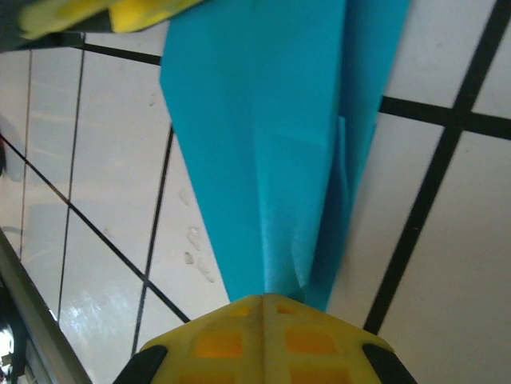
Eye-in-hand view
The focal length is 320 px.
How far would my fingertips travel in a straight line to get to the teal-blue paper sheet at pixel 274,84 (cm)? 6.6
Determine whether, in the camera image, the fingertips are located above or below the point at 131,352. above
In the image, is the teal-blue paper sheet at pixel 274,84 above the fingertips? yes
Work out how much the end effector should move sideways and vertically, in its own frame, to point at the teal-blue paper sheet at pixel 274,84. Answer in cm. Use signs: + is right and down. 0.3, -6.0
